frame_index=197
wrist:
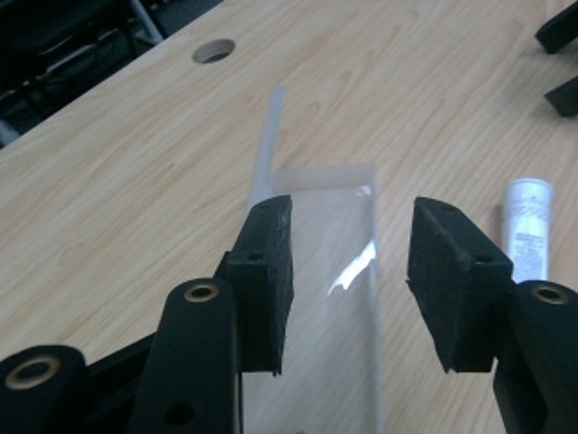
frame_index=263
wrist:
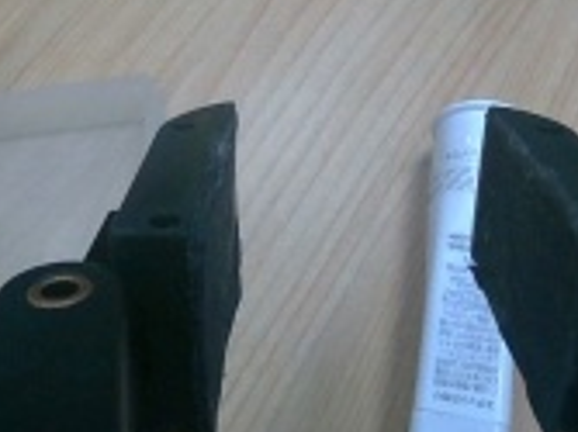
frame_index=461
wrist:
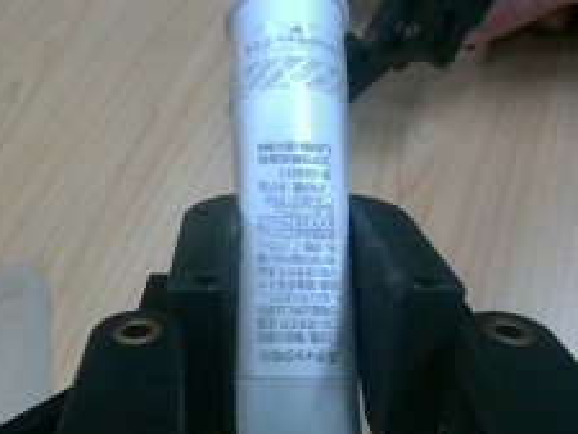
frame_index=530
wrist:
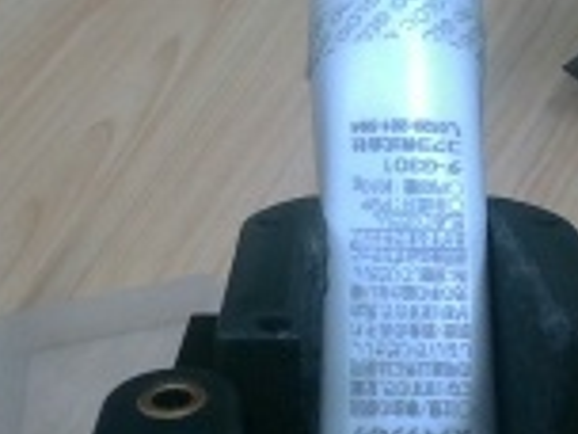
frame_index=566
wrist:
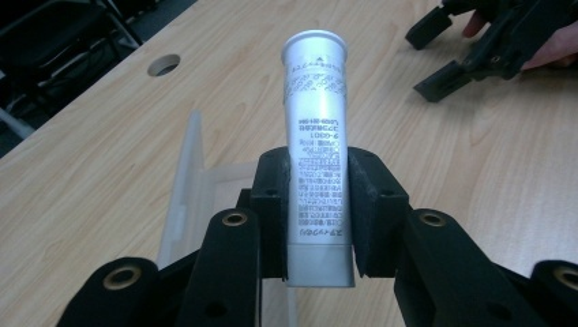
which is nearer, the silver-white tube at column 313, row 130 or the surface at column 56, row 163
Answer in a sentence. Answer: Of the silver-white tube at column 313, row 130 and the surface at column 56, row 163, the lower depth value goes to the silver-white tube at column 313, row 130.
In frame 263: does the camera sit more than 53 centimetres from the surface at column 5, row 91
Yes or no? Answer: No.
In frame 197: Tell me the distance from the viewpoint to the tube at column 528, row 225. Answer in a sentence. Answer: Looking through the camera, the tube at column 528, row 225 is about 19.4 centimetres away.
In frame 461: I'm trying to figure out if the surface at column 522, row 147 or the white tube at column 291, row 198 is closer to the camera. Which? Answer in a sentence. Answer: In the comparison between the surface at column 522, row 147 and the white tube at column 291, row 198, the closer to the camera is the white tube at column 291, row 198.
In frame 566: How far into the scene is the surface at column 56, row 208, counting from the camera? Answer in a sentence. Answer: Measured from the camera, the surface at column 56, row 208 is 29.1 centimetres away.
